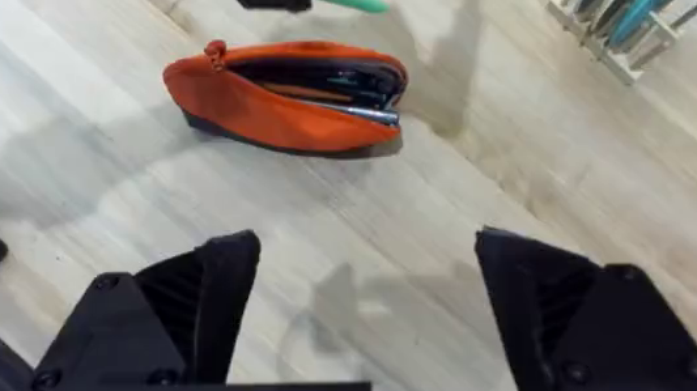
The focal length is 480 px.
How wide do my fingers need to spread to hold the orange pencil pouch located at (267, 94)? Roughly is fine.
0.10 m
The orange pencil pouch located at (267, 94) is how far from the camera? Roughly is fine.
0.42 m
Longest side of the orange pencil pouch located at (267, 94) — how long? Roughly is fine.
0.22 m
